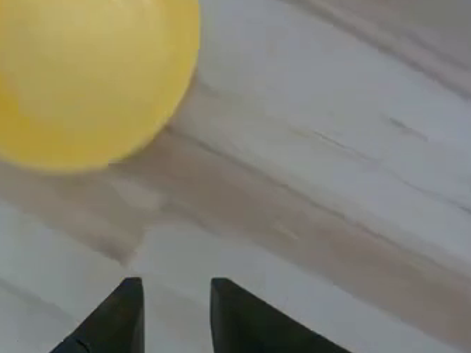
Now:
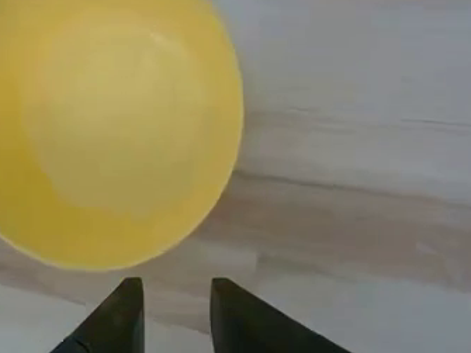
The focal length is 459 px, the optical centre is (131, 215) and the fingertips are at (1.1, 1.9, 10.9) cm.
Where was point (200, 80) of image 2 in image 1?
[163, 36]
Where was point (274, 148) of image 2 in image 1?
[199, 114]
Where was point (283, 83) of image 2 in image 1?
[225, 64]
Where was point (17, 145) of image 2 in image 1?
out of view
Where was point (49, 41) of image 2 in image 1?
out of view
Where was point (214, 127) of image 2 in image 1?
[161, 79]
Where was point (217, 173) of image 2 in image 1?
[154, 115]
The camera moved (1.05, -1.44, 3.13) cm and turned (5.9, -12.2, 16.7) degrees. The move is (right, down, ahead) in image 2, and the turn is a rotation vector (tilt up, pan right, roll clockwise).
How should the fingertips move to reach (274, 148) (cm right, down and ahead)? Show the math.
In image 1: (199, 114)
Lens distortion: small
Corrected for the turn = (199, 114) rotated by (-5.9, 12.2, -16.7) degrees = (273, 128)
Disparity in y = 128 - 148 = -20 px
Pixels from centre = 128 - 215 = -87 px
Depth = (focal length * move down - pixels from centre * move ahead) / disparity = (459 * (-1.44) - (-87) * 3.13) / (-20) = (-660.96 - (-272.31)) / (-20) = -388.65 / (-20) = 19.4 cm
Right of the camera = (x - centre x) * depth / focal length = (274 - 131) * 19.4 / 459 = 6.0 cm
Down from the camera = (y - centre y) * depth / focal length = (148 - 215) * 19.4 / 459 = -2.8 cm
From the fingertips = (right, down, depth) - fingertips = (6.0, -2.8, 19.4) - (1.1, 1.9, 10.9) = (4.9, -4.7, 8.5) cm
Would the fingertips close on that exact spot? no
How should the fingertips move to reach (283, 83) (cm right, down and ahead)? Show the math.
In image 1: (225, 64)
Lens distortion: small
Corrected for the turn = (225, 64) rotated by (-5.9, 12.2, -16.7) degrees = (284, 72)
Disparity in y = 72 - 83 = -11 px
Pixels from centre = 72 - 215 = -143 px
Depth = (focal length * move down - pixels from centre * move ahead) / disparity = (459 * (-1.44) - (-143) * 3.13) / (-11) = (-660.96 - (-447.59)) / (-11) = -213.37 / (-11) = 19.4 cm
Right of the camera = (x - centre x) * depth / focal length = (283 - 131) * 19.4 / 459 = 6.4 cm
Down from the camera = (y - centre y) * depth / focal length = (83 - 215) * 19.4 / 459 = -5.6 cm
From the fingertips = (right, down, depth) - fingertips = (6.4, -5.6, 19.4) - (1.1, 1.9, 10.9) = (5.3, -7.5, 8.5) cm
Would the fingertips close on that exact spot? no
